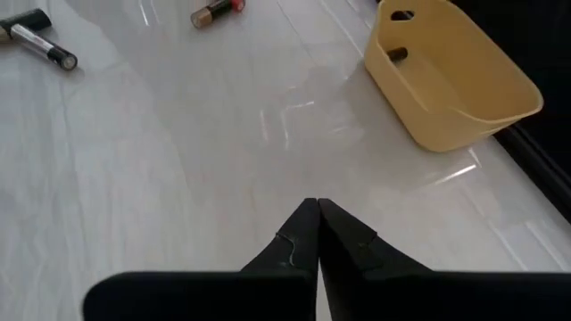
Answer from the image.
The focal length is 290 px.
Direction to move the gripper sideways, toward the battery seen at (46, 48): left.
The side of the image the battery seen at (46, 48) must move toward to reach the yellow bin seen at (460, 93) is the right.
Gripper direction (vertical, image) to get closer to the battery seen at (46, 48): up.
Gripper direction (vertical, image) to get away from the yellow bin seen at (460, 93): down.
